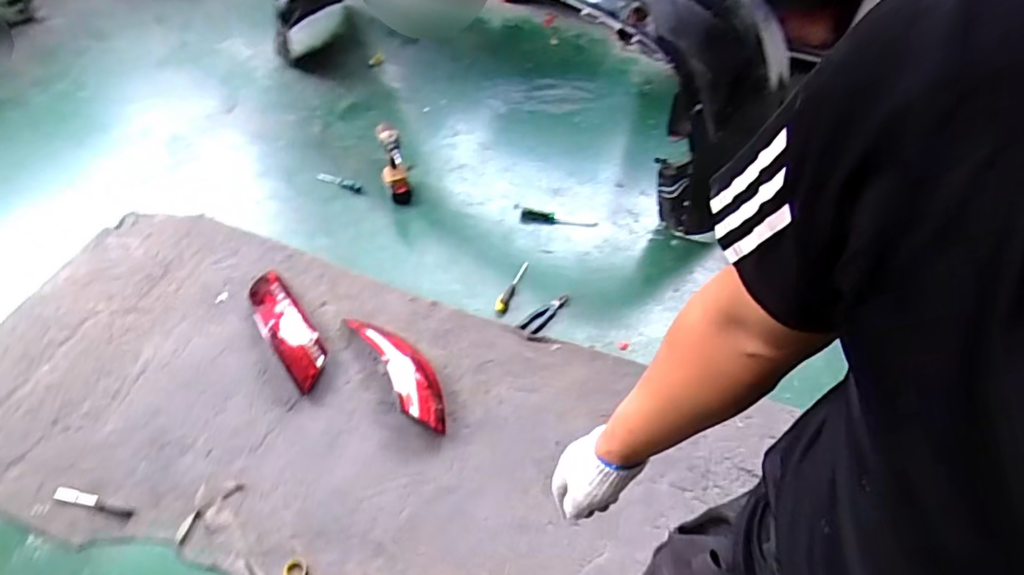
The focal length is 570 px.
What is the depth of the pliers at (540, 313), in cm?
176.2
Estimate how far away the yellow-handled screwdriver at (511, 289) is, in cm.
181.8
